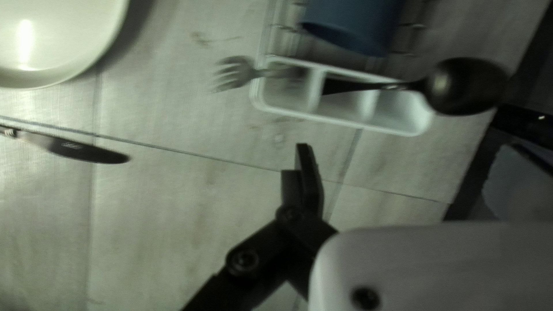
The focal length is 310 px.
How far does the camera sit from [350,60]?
35.1 centimetres

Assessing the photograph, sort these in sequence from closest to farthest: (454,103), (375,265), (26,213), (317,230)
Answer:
(375,265) → (317,230) → (454,103) → (26,213)

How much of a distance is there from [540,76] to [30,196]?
2.216 ft

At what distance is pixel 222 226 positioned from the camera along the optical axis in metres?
0.420

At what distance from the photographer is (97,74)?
0.340 m

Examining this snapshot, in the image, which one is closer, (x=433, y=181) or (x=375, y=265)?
(x=375, y=265)

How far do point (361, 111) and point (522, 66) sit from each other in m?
0.270

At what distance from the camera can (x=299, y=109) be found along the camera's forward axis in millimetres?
277

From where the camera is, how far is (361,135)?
0.384 metres

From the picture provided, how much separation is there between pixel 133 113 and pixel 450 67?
320mm

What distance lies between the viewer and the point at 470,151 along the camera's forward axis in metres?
0.400

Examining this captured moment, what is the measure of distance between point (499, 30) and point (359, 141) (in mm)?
196

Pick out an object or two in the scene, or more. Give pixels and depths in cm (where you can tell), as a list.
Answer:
- holder (346, 122): 28.0 cm
- fork (243, 72)
- spoon (464, 86): 22.4 cm

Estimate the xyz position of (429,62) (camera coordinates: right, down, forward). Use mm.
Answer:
(179, -105, 357)

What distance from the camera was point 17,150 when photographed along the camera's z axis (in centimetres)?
36.5

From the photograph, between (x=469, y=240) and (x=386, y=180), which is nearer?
(x=469, y=240)

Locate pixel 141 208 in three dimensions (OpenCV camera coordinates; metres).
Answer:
(-0.171, 0.072, 0.403)

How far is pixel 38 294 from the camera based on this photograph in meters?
0.443
